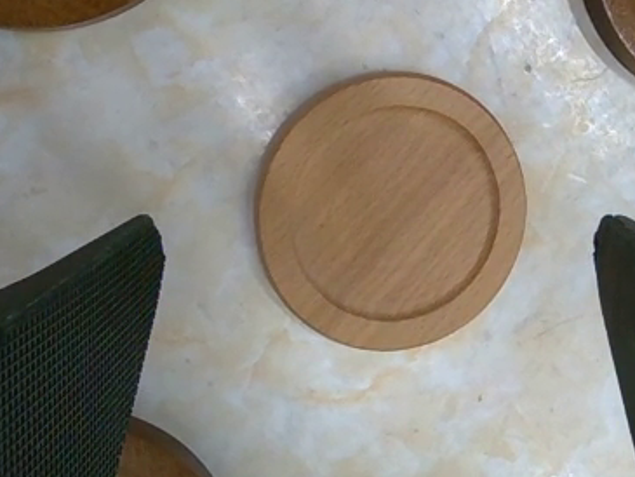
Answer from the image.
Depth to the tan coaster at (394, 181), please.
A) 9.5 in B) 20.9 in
A
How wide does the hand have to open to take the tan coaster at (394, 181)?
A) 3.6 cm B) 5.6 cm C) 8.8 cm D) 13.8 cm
C
